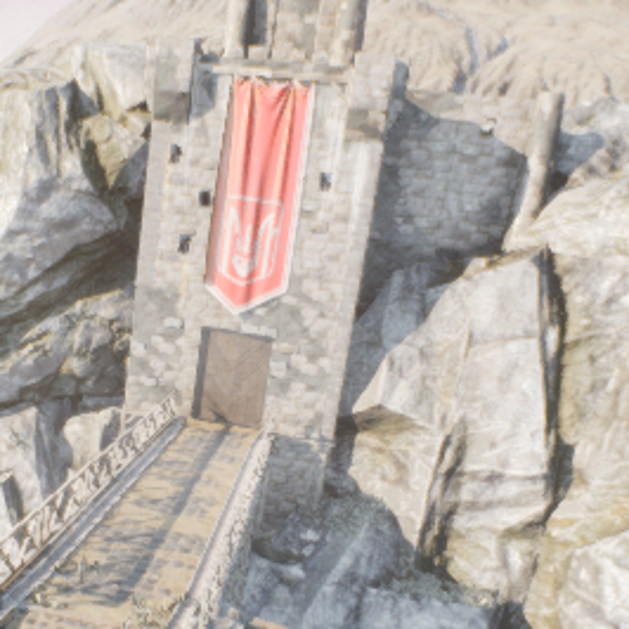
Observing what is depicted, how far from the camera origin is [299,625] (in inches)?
1054

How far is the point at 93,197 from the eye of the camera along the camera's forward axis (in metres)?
32.3

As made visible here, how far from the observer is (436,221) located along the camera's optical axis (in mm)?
34009

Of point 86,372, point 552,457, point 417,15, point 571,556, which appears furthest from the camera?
point 417,15

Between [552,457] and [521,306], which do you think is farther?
[521,306]

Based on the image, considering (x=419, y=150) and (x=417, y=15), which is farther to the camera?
(x=417, y=15)

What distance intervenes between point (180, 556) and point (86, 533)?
2.48 metres

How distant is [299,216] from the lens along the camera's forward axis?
1225 inches

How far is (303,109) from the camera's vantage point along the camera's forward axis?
1210 inches

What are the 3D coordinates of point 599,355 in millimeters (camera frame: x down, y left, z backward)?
(1748, -10059, -29825)

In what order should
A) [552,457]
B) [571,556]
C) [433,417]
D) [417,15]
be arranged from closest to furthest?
1. [571,556]
2. [552,457]
3. [433,417]
4. [417,15]

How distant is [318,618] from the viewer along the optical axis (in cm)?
2693

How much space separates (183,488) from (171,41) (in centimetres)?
1745

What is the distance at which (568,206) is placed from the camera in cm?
3243

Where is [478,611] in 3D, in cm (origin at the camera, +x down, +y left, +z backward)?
(1023, -552, -2600)

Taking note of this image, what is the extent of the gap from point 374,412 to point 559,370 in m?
6.90

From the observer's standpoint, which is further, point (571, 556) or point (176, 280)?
point (176, 280)

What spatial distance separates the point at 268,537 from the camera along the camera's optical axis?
31703mm

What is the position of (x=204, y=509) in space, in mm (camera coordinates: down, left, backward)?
(5609, 3182, -20979)

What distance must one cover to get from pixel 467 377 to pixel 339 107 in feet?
37.4

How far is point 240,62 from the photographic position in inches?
1210

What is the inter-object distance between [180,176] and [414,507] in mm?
15970

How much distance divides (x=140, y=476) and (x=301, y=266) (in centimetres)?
1180
